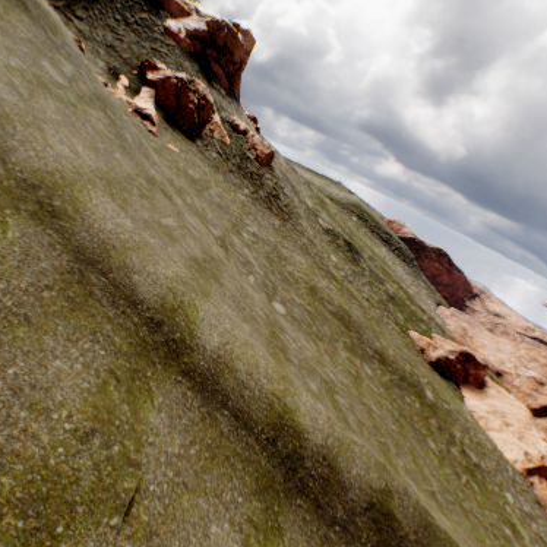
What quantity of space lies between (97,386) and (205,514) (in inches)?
97.2

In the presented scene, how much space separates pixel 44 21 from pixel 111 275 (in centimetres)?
1221

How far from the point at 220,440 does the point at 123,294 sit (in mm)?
3041

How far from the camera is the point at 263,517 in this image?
7.88 metres

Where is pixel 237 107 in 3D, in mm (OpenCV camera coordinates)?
(-3482, -15405, 43126)

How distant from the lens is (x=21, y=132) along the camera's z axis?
28.0 ft

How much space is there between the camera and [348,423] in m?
16.1

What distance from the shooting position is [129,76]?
104 feet

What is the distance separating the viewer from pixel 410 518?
11.4m

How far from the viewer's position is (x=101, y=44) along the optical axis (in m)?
31.8

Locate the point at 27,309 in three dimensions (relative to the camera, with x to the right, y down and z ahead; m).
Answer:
(-3.40, 0.49, 6.14)

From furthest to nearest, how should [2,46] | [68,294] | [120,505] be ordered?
[2,46]
[68,294]
[120,505]

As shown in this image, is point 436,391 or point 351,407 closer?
point 351,407

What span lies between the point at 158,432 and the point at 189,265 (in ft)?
19.9

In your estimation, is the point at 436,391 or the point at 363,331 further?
the point at 436,391

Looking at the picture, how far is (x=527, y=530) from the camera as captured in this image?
92.4ft

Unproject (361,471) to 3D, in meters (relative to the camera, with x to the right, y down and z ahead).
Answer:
(1.97, 4.54, 11.02)

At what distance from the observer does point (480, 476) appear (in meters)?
28.6

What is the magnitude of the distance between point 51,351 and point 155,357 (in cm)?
207

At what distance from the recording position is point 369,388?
25075 mm

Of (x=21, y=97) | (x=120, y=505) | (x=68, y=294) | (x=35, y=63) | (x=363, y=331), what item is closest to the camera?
(x=120, y=505)

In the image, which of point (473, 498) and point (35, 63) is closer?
point (35, 63)

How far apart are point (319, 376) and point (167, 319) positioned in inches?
387
